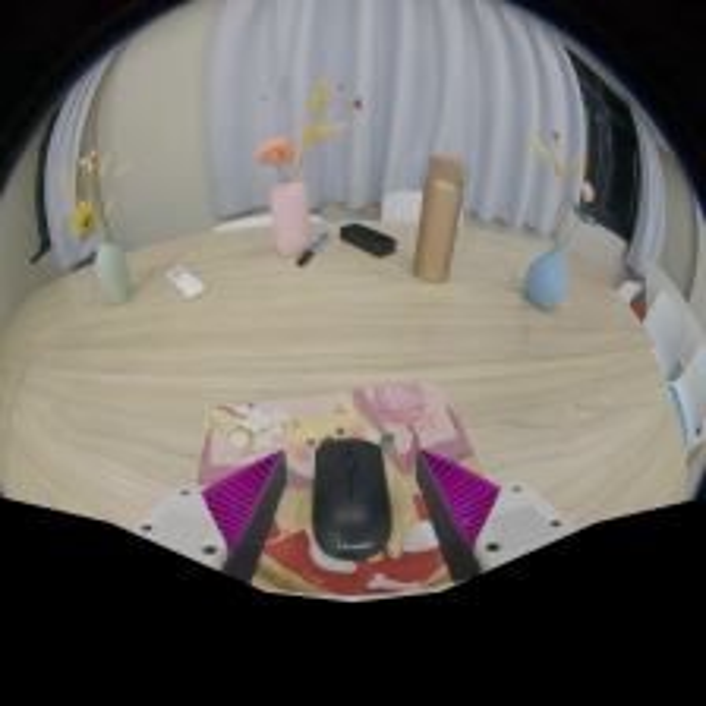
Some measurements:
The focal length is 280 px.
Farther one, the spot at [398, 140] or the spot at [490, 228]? spot at [490, 228]
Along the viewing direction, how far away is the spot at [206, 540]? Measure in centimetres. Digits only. 6.4
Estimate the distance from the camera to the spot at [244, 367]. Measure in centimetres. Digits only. 30.5
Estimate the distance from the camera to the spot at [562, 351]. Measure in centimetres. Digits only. 34.7
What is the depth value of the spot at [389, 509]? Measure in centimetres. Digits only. 17.4
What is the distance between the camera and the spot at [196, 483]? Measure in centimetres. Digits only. 20.1
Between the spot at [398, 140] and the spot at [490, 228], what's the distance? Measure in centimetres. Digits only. 62.8
